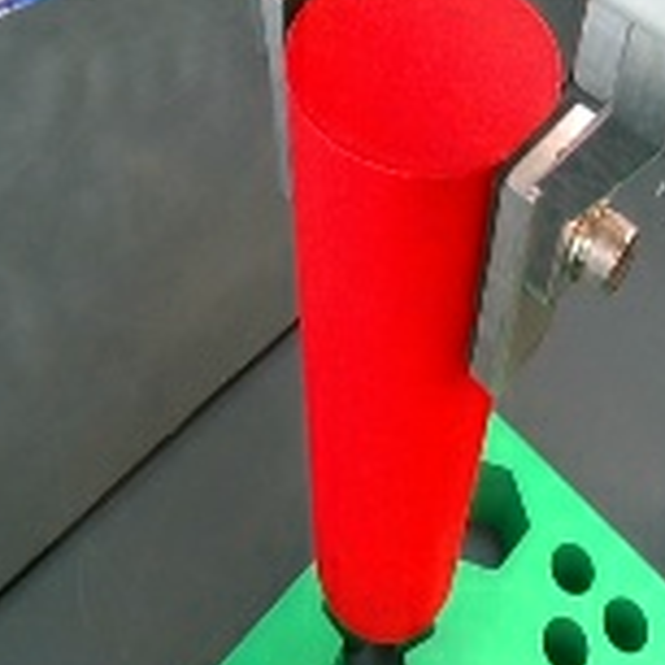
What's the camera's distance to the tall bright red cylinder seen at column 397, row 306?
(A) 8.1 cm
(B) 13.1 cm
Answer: (B) 13.1 cm
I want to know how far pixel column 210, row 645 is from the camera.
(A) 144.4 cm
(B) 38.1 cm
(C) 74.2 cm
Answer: (B) 38.1 cm
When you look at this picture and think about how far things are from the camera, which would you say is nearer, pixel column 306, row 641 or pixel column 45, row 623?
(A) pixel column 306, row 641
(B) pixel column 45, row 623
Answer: (A) pixel column 306, row 641
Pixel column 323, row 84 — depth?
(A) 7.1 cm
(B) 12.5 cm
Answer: (B) 12.5 cm
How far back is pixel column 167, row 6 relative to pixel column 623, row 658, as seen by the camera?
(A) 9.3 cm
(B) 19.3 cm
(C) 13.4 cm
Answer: (C) 13.4 cm
